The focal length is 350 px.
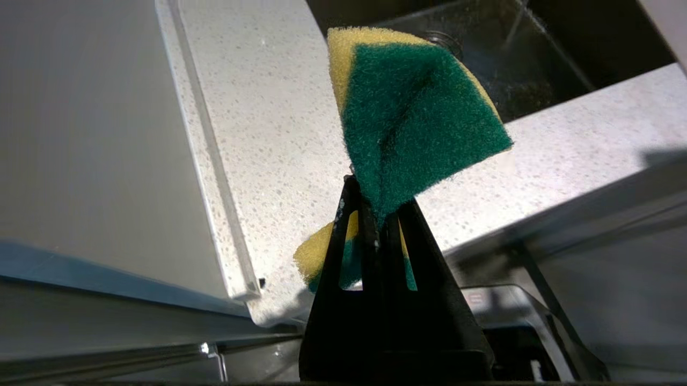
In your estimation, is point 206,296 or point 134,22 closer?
point 206,296

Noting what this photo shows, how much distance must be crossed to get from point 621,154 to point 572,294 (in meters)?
0.736

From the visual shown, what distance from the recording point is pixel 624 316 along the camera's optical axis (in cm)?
82.0

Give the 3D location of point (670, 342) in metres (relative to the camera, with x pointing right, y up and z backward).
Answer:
(0.689, -0.305, -0.731)

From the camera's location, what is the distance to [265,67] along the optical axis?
16.02 inches

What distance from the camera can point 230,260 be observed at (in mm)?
279

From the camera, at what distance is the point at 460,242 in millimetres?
327

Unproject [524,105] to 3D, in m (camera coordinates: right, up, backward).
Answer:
(0.342, 0.176, -0.659)

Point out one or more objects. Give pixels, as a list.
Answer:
- green-and-yellow sponge (418, 118)

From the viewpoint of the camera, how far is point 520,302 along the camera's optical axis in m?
0.921

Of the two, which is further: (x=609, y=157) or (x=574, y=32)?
(x=574, y=32)

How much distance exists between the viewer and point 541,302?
1.030 m

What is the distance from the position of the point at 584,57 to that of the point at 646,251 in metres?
0.417

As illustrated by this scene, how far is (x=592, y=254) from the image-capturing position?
836mm

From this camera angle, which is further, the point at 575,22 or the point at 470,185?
the point at 575,22

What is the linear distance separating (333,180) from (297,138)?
6.4 cm

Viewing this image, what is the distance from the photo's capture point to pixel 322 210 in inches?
13.49

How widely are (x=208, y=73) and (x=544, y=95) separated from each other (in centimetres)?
60.6
